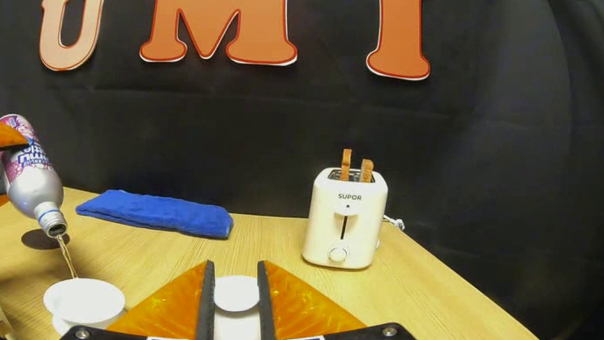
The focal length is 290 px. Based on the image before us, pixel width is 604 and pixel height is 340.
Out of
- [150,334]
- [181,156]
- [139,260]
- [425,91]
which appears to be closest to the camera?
[150,334]

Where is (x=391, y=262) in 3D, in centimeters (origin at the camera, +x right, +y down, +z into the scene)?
(17.4, 19.5, 48.5)

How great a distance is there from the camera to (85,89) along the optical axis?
591mm

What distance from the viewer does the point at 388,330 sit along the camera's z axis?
8.0 cm

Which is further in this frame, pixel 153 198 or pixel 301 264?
pixel 153 198

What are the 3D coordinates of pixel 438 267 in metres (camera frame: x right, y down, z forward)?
(0.261, 0.204, 0.452)

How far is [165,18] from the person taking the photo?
546 millimetres

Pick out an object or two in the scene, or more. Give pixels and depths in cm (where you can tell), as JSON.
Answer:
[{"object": "cream toaster", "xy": [344, 218], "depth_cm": 43.6}, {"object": "blue cloth", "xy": [157, 213], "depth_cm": 59.3}, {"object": "open white teacup", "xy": [84, 303]}, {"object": "wooden table", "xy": [441, 319]}, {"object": "white teacup lid", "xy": [236, 297], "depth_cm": 11.8}]

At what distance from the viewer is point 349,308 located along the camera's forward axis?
0.349 m

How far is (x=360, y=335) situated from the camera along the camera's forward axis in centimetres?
8.0

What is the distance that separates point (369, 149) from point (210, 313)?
58.1 centimetres

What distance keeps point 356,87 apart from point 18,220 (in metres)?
0.853

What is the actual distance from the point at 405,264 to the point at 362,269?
8.6 centimetres

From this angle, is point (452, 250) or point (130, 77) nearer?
point (130, 77)

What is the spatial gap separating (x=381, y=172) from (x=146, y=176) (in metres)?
0.599

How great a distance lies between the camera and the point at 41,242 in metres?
0.355

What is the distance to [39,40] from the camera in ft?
1.726

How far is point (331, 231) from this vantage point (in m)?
0.449
